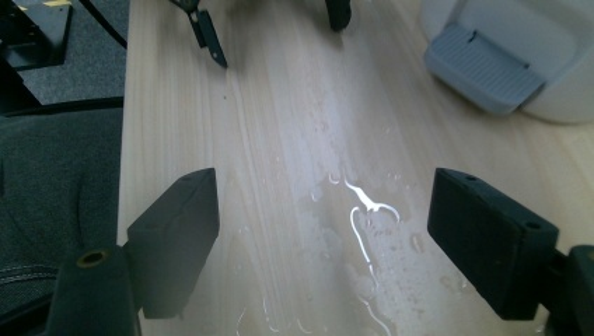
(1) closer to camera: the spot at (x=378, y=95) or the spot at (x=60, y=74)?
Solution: spot at (x=378, y=95)
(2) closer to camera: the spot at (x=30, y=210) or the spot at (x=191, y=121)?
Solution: spot at (x=191, y=121)
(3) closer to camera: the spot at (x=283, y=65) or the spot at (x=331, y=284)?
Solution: spot at (x=331, y=284)
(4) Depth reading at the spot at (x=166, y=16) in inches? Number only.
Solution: 10.2
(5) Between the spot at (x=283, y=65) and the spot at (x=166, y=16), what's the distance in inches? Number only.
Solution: 4.6
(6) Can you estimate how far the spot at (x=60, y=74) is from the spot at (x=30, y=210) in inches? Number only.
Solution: 43.3
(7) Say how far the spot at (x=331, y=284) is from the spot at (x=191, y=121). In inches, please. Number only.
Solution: 5.7
